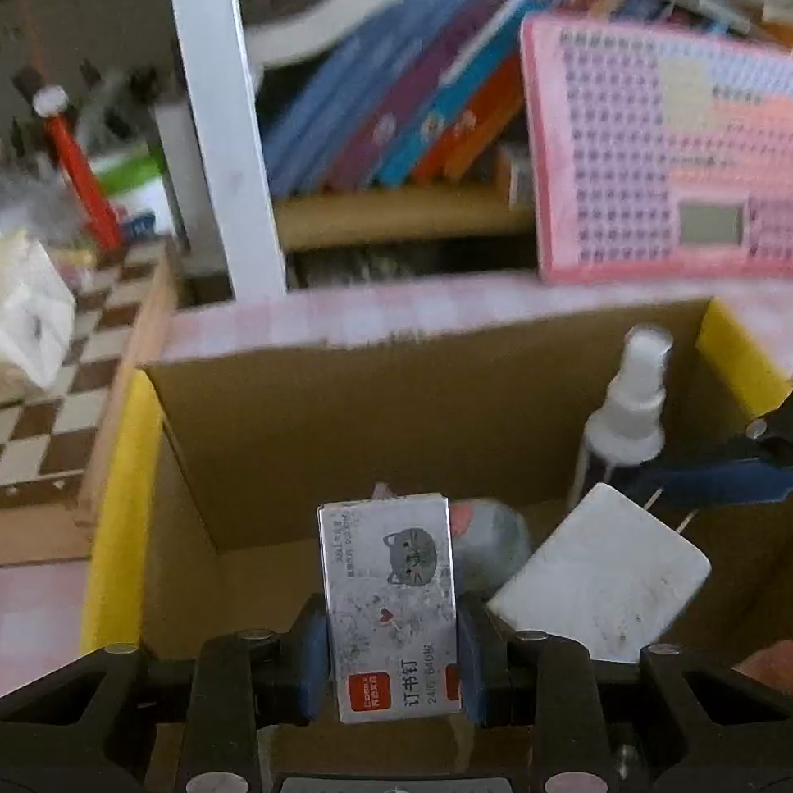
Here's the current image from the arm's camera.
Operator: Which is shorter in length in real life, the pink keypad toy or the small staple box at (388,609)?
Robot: small staple box
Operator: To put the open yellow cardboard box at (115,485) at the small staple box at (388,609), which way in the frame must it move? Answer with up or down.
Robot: down
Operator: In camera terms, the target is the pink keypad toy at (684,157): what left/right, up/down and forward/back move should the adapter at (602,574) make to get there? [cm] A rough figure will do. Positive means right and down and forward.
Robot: [18, -28, 26]
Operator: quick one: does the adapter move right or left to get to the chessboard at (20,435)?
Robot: left
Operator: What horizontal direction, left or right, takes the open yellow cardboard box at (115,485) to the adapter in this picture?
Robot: right
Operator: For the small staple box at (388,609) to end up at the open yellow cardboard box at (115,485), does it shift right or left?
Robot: left
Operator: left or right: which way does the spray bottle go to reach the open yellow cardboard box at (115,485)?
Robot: left
